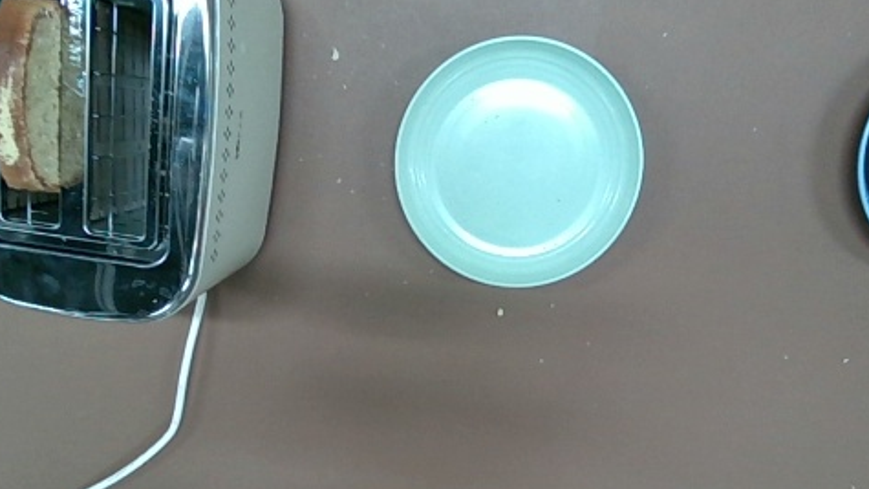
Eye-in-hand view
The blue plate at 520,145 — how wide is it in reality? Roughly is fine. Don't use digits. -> eight inches
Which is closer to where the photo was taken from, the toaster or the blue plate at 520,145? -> the toaster
